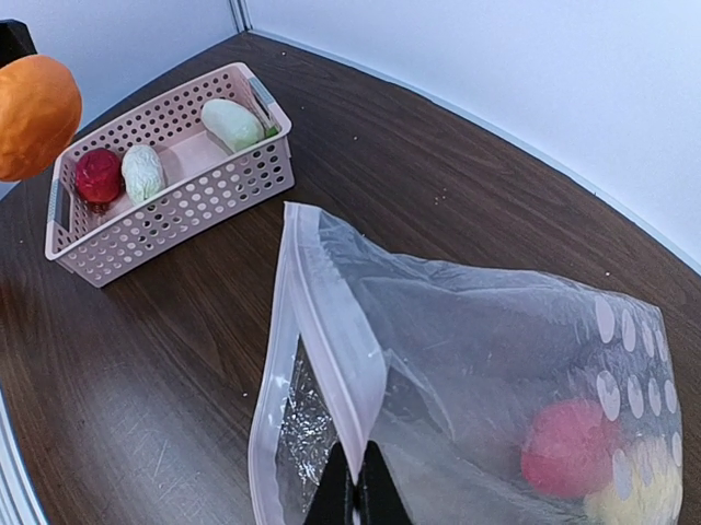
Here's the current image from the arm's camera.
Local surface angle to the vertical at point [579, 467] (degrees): 89
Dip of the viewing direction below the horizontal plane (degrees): 58
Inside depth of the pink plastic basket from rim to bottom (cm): 8.0
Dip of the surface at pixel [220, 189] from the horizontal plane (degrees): 86
